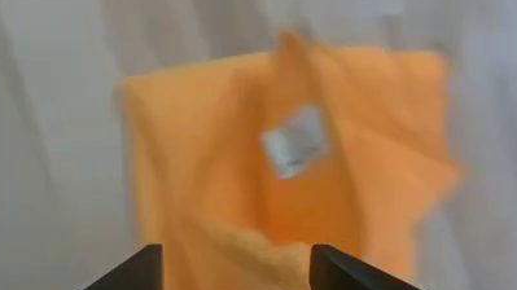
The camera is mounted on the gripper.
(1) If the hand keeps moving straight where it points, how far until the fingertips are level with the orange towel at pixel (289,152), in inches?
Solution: 2.6 inches
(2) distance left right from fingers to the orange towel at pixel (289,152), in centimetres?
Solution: right by 2.5 centimetres
